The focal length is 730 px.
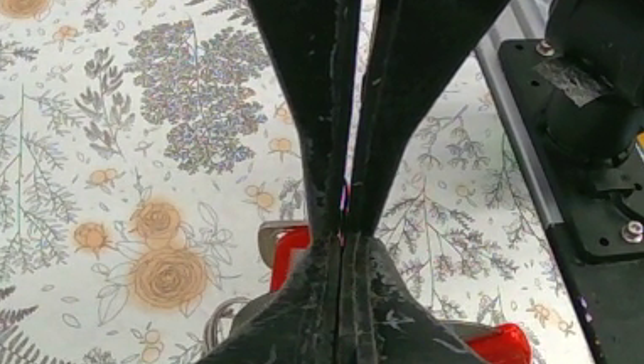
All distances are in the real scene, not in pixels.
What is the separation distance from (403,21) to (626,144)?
1.360 feet

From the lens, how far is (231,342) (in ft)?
0.29

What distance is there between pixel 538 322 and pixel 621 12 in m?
0.18

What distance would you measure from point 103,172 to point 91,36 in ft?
0.43

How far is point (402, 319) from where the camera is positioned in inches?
3.79

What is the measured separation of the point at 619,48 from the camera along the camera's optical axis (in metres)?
0.39

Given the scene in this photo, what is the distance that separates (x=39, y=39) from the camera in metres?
0.54

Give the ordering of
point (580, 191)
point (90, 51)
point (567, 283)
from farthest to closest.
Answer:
point (90, 51), point (580, 191), point (567, 283)

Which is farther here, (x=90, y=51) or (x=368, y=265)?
(x=90, y=51)

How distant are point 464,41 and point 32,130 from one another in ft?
1.45

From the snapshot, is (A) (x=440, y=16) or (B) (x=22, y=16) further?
(B) (x=22, y=16)

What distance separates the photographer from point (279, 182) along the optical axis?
1.557 feet

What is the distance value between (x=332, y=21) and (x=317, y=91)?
1.6 cm

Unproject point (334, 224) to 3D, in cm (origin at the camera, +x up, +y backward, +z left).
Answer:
(-0.8, -14.3, -0.3)

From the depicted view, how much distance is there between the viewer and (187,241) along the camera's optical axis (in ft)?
1.45

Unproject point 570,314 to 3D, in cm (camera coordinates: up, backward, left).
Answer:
(-7.9, -42.5, -14.8)

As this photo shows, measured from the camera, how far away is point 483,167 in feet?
1.61

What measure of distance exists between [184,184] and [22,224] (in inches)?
3.86

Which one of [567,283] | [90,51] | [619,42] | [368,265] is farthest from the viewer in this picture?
[90,51]

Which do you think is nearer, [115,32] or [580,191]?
[580,191]

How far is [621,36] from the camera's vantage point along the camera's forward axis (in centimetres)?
39.0

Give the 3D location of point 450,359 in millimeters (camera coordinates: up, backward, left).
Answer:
(-20, -82, -15)

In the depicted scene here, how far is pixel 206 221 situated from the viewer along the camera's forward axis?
1.486 ft
